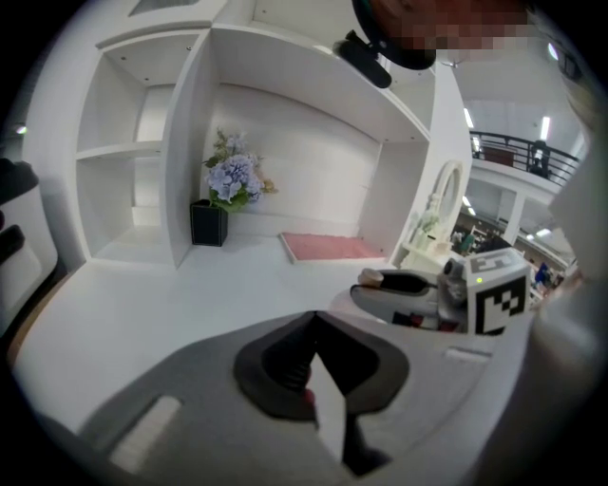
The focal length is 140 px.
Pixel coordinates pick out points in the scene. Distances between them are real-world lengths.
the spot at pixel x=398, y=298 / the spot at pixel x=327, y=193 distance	59.3 centimetres.
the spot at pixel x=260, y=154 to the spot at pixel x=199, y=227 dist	33.8 centimetres.
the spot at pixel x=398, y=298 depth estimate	13.3 centimetres.
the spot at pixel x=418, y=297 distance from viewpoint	12.8 centimetres.
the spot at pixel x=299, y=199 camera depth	61.3 centimetres.
